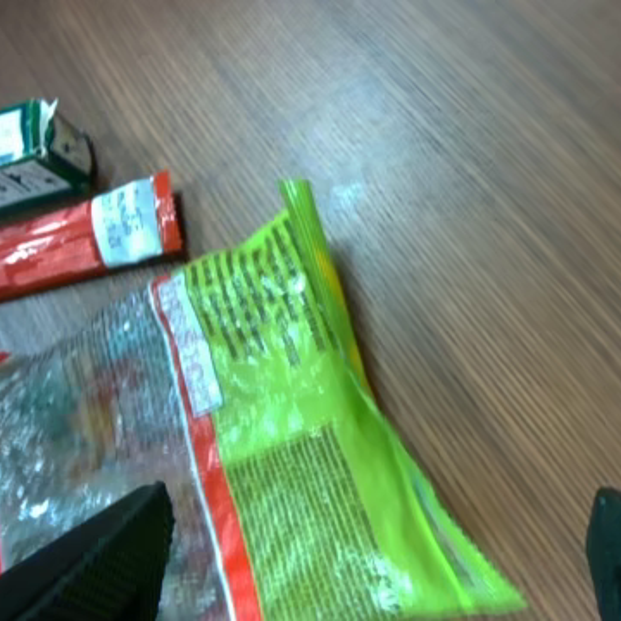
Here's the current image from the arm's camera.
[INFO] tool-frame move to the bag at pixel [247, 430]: 4.2 centimetres left / 3.8 centimetres down / 7.3 centimetres forward
